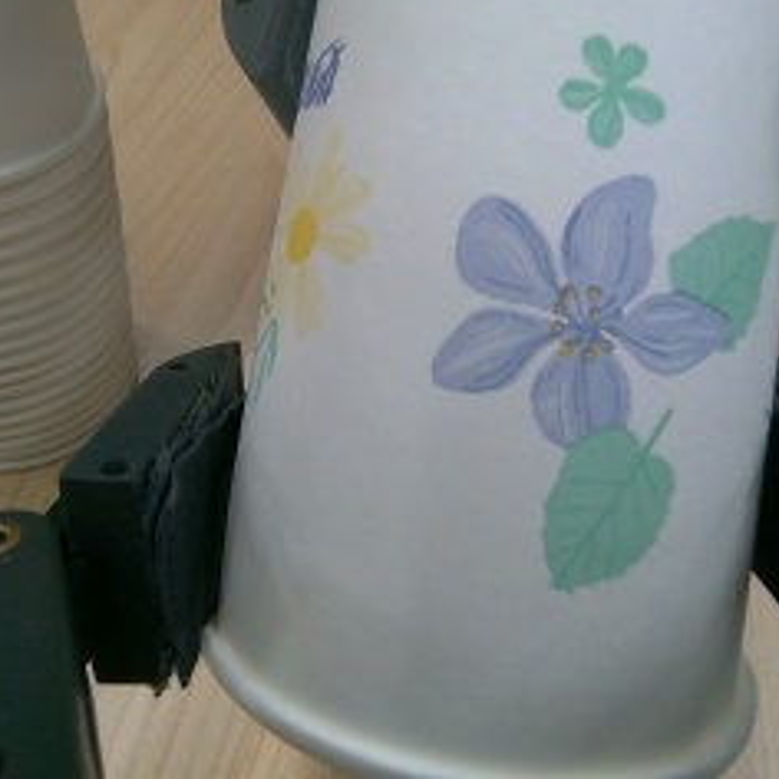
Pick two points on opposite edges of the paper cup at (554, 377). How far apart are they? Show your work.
True span ≈ 5.5 cm
Edge pixels: (259, 353), (769, 396)
Apparent span = sqrt((769 - 259)^2 + (396 - 353)^2) = 512 px
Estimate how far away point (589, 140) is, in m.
0.065
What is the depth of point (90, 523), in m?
0.070
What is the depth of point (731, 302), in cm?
7.0
